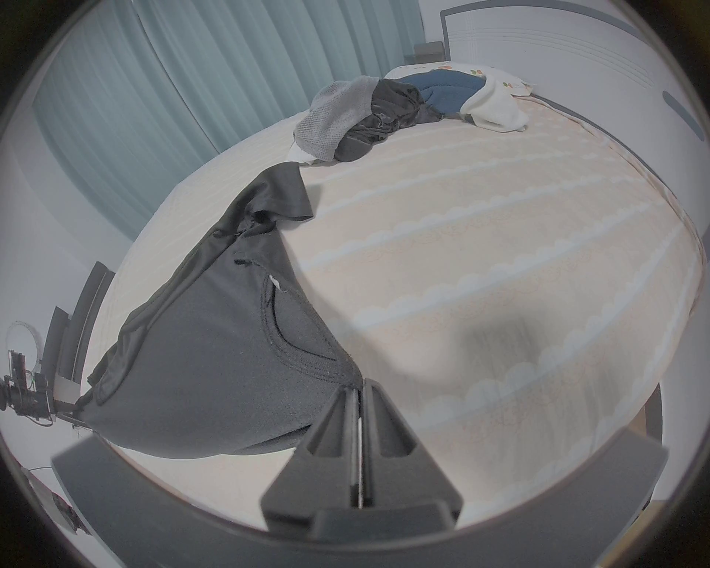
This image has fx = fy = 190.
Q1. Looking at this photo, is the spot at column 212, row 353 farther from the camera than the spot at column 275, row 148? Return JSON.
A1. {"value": false}

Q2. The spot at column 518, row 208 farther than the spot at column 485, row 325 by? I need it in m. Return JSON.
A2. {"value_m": 0.041}

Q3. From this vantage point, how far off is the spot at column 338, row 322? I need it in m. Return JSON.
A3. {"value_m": 0.149}

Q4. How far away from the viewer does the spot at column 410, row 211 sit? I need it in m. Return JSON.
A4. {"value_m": 0.191}

